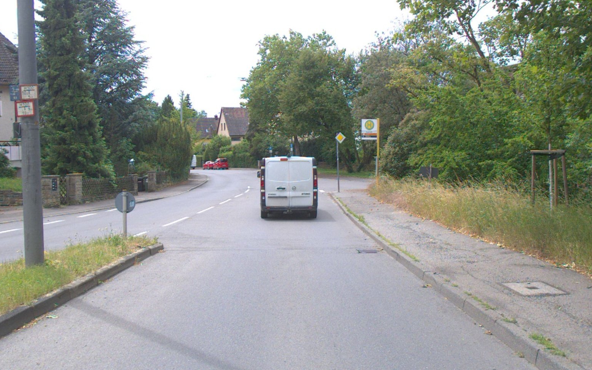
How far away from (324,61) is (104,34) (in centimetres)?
2073

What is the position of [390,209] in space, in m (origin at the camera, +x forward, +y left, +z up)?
(20.50, -3.14, -0.78)

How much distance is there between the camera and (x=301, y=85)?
58165 millimetres

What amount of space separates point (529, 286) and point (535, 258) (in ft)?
6.66

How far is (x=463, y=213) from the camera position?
14008 mm

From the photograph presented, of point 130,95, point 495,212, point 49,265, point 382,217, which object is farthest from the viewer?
point 130,95

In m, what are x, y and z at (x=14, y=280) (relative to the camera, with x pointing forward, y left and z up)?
(7.00, 3.18, -1.02)

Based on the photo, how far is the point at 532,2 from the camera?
9.55 meters

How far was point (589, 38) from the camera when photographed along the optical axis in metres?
9.68

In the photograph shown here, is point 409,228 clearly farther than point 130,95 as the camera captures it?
No

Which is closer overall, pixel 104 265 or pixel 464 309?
pixel 464 309

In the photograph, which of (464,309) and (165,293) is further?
(165,293)

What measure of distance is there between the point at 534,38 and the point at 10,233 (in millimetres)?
14396

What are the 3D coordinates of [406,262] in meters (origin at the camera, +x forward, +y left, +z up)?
(10.36, -1.84, -1.23)

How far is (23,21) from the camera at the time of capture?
8.15 m

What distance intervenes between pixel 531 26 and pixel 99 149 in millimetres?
26719

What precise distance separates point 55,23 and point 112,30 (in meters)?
13.2

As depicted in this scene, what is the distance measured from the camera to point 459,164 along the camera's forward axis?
19332 mm

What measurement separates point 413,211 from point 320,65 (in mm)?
39132

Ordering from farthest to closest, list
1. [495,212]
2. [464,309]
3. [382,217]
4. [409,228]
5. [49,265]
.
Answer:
[382,217] → [409,228] → [495,212] → [49,265] → [464,309]

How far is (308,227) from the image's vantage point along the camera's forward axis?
1675 cm

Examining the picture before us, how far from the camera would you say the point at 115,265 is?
9.31m

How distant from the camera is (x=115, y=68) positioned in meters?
42.8
